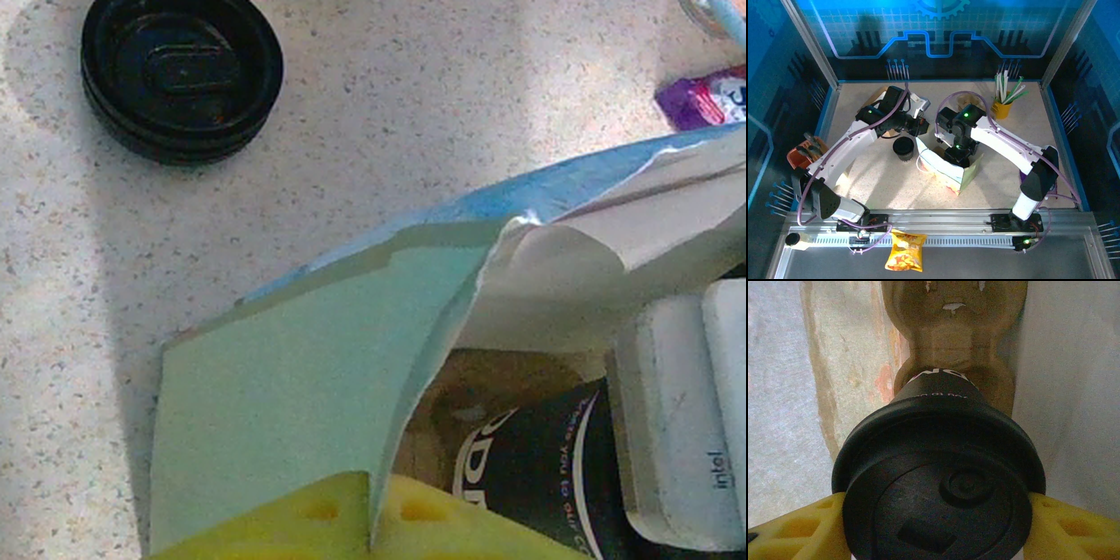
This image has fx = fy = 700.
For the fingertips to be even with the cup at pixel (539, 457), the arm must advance 111 millimetres.
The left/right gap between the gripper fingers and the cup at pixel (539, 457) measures 57 millimetres to the right.
